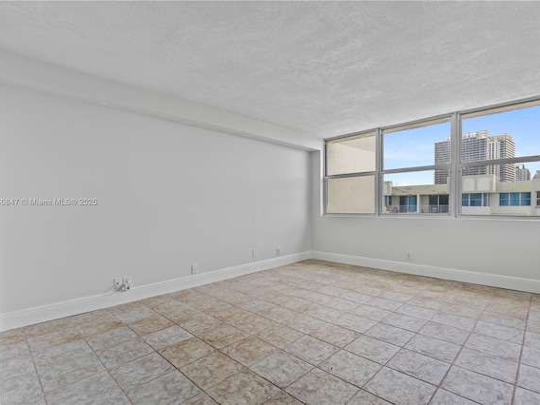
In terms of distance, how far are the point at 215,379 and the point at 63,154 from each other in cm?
279

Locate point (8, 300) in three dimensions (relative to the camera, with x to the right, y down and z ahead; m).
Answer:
(-2.51, 0.94, 2.91)

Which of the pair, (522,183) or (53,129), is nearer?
(53,129)

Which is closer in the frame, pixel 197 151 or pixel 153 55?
pixel 153 55

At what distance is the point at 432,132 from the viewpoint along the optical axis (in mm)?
4723

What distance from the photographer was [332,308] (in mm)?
3330

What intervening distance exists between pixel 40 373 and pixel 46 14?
259 cm

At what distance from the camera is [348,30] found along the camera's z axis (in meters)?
2.33

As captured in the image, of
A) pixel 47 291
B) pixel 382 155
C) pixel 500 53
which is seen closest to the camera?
pixel 500 53

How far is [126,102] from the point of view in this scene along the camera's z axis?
11.4ft

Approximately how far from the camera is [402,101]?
12.7 ft

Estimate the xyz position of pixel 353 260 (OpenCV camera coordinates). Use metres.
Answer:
(1.59, 1.09, 5.56)

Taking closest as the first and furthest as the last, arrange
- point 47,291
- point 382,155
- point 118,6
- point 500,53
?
point 118,6 < point 500,53 < point 47,291 < point 382,155

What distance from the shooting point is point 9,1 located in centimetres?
206

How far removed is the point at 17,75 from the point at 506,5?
13.3ft

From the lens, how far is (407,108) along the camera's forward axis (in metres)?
4.19

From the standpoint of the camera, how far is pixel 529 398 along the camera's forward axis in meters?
1.76

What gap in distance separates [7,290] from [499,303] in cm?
523

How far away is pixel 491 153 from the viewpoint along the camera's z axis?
411 centimetres

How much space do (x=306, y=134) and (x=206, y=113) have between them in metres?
2.24

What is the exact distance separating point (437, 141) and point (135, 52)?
4.38 metres

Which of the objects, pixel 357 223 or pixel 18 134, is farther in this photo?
pixel 357 223

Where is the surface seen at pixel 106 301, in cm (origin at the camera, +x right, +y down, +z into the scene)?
(-189, 115, 349)
